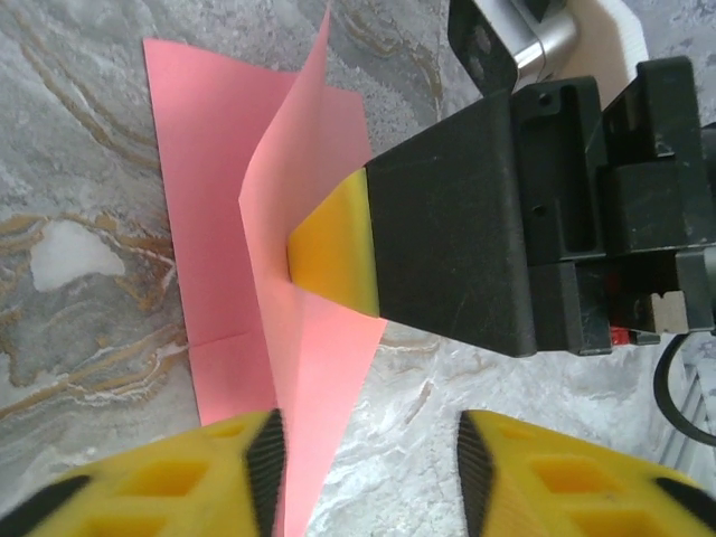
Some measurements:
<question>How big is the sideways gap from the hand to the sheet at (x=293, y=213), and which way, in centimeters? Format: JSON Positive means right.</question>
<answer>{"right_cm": -2.7}</answer>
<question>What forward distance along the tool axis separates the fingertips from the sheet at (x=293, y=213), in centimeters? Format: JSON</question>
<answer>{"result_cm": 7.8}</answer>
